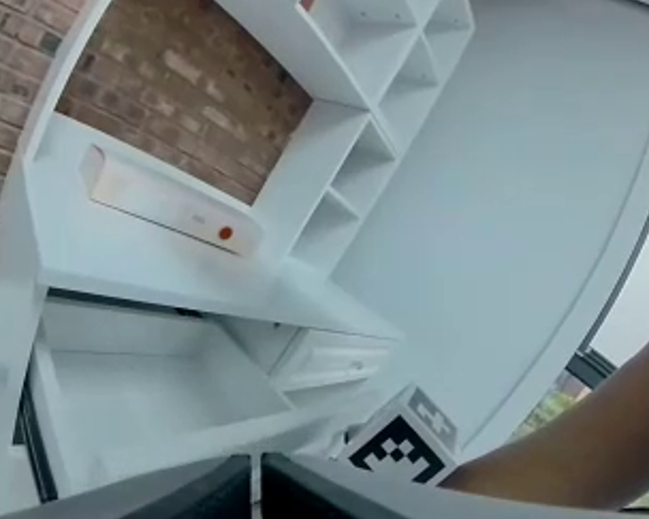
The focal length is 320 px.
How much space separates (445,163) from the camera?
1.388 m

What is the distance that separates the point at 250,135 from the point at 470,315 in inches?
40.00

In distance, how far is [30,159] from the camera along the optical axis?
364 millimetres

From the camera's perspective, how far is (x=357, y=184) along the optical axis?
3.965ft

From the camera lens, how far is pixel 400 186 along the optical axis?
144.2cm

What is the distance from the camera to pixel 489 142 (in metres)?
1.336

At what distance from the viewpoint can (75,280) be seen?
0.194 meters

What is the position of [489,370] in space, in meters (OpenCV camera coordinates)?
(0.627, 0.392, 1.132)

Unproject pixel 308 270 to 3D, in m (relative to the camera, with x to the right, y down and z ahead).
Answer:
(-0.050, 0.033, 1.038)

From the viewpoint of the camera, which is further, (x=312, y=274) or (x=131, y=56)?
(x=312, y=274)

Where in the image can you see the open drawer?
(139, 402)

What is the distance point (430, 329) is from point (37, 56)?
4.803 feet

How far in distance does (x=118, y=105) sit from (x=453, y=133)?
1.303 m

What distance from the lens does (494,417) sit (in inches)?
42.59

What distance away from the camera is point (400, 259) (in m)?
1.360

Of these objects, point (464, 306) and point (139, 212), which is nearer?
point (139, 212)

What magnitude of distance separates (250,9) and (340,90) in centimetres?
33.2

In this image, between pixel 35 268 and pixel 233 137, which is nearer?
pixel 35 268
